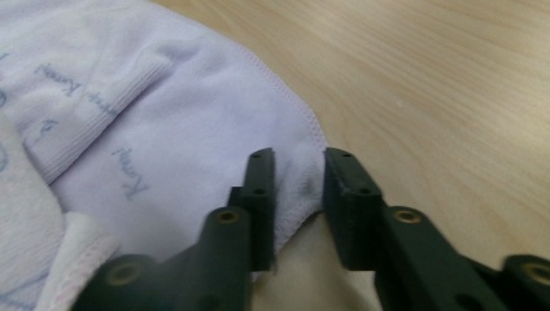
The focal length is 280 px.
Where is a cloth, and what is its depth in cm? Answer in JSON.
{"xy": [144, 104], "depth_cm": 12.4}
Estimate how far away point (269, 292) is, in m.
0.10
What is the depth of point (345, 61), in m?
0.15
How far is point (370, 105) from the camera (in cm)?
13.8
